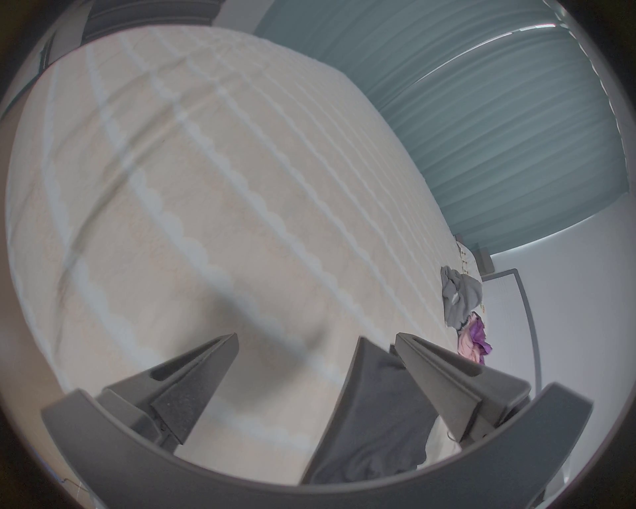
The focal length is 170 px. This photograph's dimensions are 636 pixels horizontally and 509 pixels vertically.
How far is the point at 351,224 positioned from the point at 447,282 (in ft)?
1.616

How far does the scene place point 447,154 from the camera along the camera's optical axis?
1026 mm

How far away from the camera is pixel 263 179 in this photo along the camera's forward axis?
17.3cm

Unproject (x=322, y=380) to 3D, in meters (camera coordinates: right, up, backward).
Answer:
(0.005, -0.123, -0.146)

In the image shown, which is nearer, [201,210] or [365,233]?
[201,210]

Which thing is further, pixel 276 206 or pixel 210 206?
pixel 276 206

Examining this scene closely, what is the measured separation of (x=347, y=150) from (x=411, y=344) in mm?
363

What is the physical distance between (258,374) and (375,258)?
223mm

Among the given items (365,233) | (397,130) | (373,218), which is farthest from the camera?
(397,130)

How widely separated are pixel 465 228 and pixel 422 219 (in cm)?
131.1

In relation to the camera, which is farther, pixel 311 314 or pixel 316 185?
pixel 316 185

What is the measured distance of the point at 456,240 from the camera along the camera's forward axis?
54.37 inches

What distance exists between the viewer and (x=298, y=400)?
12.5 centimetres

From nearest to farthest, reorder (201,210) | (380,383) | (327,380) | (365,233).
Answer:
(201,210) < (327,380) < (380,383) < (365,233)

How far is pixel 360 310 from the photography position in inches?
8.21

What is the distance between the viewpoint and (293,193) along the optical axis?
0.638 feet

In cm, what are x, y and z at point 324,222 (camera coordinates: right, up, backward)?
(0.9, 4.1, -21.3)

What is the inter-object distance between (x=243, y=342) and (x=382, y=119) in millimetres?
1124

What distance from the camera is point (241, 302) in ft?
0.415

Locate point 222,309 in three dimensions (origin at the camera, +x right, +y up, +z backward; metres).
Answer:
(-0.071, -0.041, -0.116)

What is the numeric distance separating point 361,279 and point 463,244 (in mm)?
1757

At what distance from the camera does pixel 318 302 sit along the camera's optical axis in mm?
173

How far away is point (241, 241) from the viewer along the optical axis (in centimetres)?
14.1
